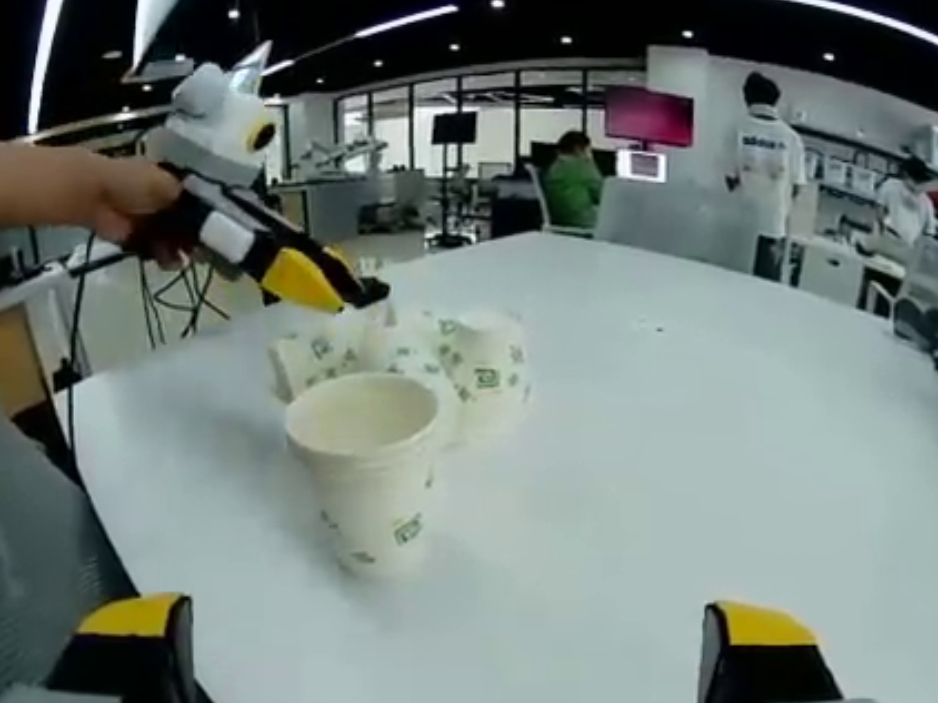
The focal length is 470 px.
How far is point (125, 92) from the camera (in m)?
4.113
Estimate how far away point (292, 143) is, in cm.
500.0
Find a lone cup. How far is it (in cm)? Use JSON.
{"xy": [367, 470], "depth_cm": 19.7}
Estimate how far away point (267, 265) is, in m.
0.267
